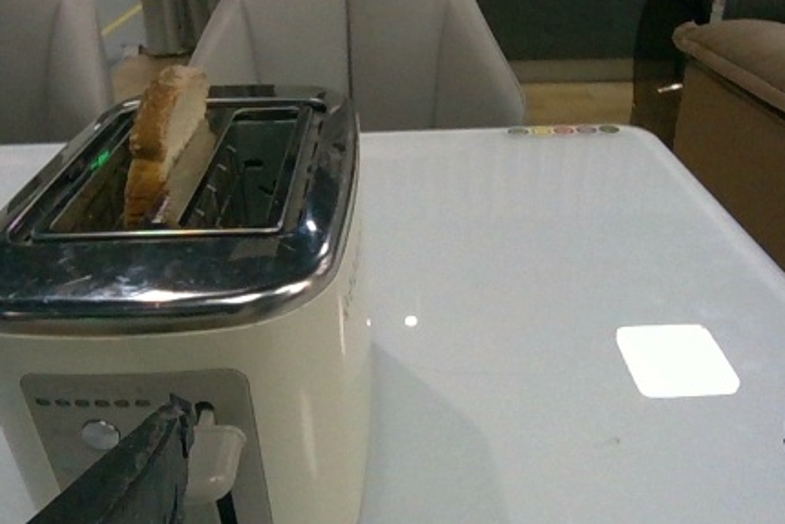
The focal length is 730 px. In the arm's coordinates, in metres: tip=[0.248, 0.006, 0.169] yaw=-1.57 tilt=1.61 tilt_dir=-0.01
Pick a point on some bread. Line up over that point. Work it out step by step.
Bread: at (172, 108)
Spot straight below the gripper: below the image
Offset right in the image ≈ -0.114 m
Offset up in the image ≈ 0.247 m
Image right, in the arm's axes = (cos(yaw), sin(yaw)) = (cos(-1.57), sin(-1.57)) = (0.001, -1.000)
Image up, in the arm's axes = (-sin(yaw), cos(yaw)) = (1.000, 0.001)
Move = offset right × image right + offset up × image up = -0.114 × (0.001, -1.000) + 0.247 × (1.000, 0.001) = (0.247, 0.114) m
Goal = tip + move = (0.248, 0.006) + (0.247, 0.114) = (0.495, 0.120) m
Distance to move = √(0.247² + 0.114²) = 0.272 m
Already lined up (within 0.02 m)? 0.272 ≥ 0.02, so no
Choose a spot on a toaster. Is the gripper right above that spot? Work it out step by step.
Toaster: at (225, 307)
Spot straight below the gripper: below the image
Offset right in the image ≈ -0.071 m
Offset up in the image ≈ 0.138 m
Image right, in the arm's axes = (cos(yaw), sin(yaw)) = (cos(-1.57), sin(-1.57)) = (0.001, -1.000)
Image up, in the arm's axes = (-sin(yaw), cos(yaw)) = (1.000, 0.001)
Move = offset right × image right + offset up × image up = -0.071 × (0.001, -1.000) + 0.138 × (1.000, 0.001) = (0.138, 0.071) m
Goal = tip + move = (0.248, 0.006) + (0.138, 0.071) = (0.386, 0.077) m
Distance to move = √(0.138² + 0.071²) = 0.155 m
Lined up (within 0.02 m)? 0.155 ≥ 0.02, so no
